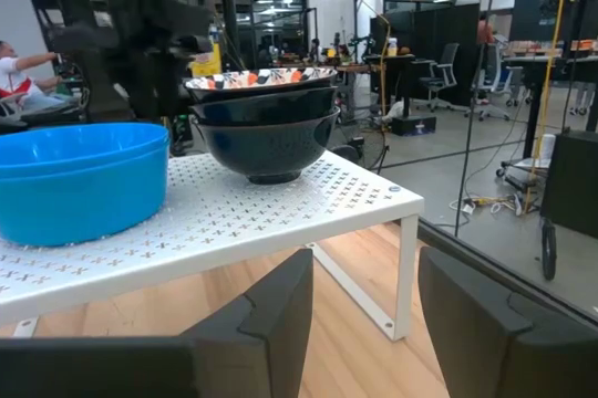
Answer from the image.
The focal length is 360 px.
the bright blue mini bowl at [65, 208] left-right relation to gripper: Left
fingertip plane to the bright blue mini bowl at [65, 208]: 99 mm
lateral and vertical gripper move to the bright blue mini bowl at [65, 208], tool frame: 170 mm left, 23 mm down
